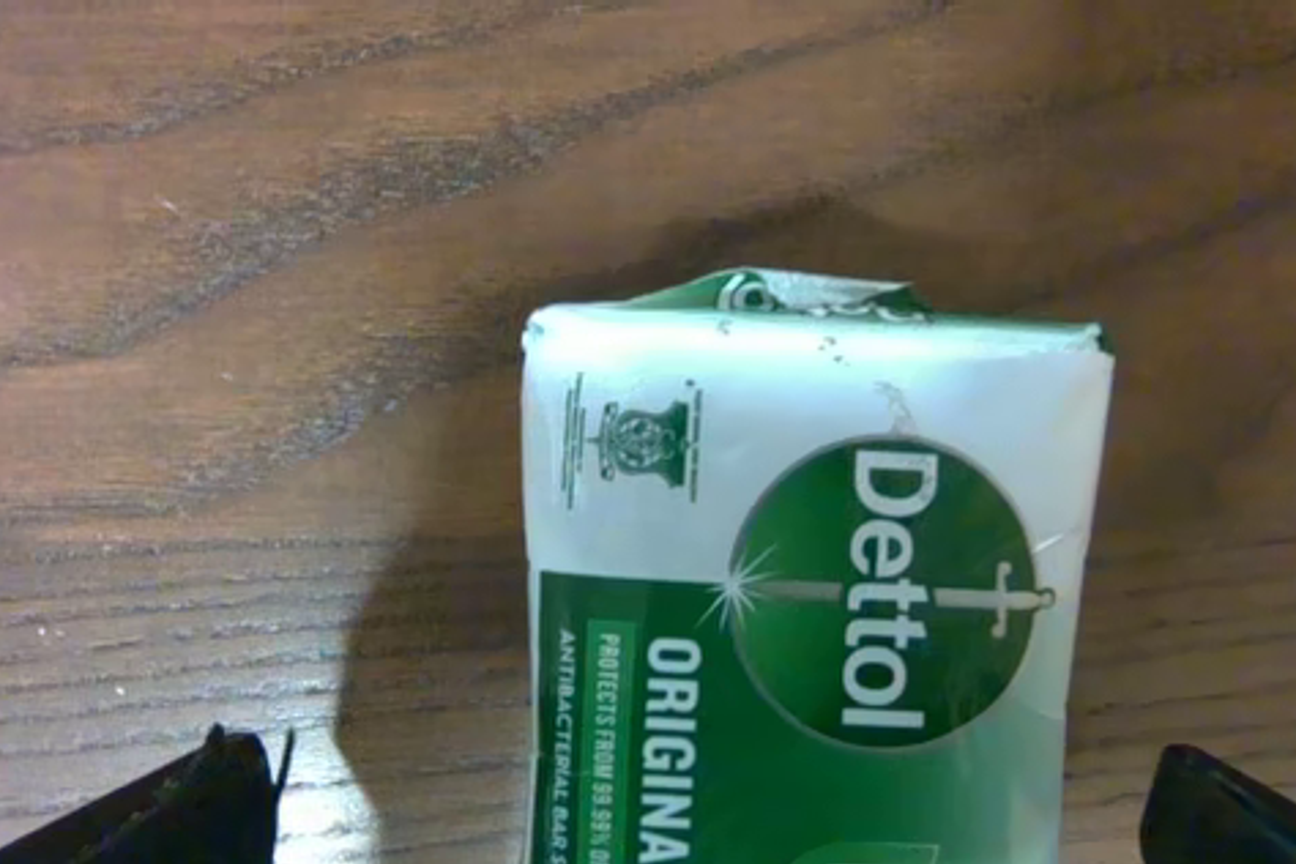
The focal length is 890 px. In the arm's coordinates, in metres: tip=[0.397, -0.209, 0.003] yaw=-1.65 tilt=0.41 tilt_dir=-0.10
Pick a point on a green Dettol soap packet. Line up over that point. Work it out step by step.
Green Dettol soap packet: pixel (813, 630)
Going straight down, the gripper lands at: (703, 814)
Offset right in the image ≈ 0.009 m
Offset up in the image ≈ 0.023 m
Image right, in the arm's axes = (cos(yaw), sin(yaw)) = (cos(-1.65), sin(-1.65)) = (-0.079, -0.997)
Image up, in the arm's axes = (-sin(yaw), cos(yaw)) = (0.997, -0.079)
Move = offset right * image right + offset up * image up = 0.009 * (-0.079, -0.997) + 0.023 * (0.997, -0.079) = (0.022, -0.011) m
Target = tip + move = (0.397, -0.209) + (0.022, -0.011) = (0.419, -0.220) m
Length of the move = sqrt(0.022^2 + (-0.011)^2) = 0.025 m
Lined up before moving (within 0.02 m)? 0.025 >= 0.02, so no
